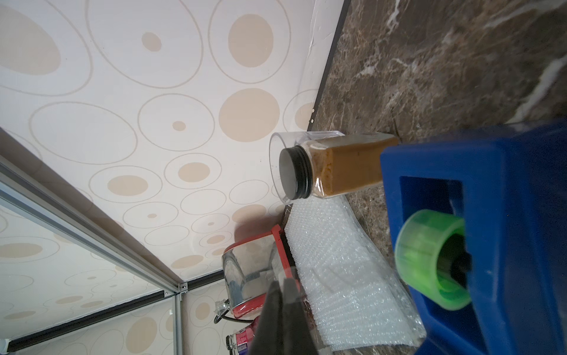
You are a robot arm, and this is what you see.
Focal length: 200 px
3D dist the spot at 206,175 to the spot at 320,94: 26.8 cm.
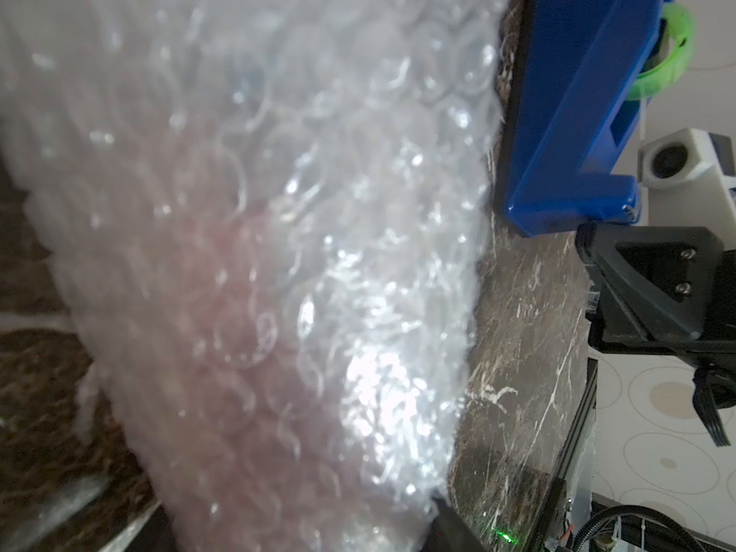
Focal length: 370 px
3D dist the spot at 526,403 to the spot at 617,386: 37.4 cm.
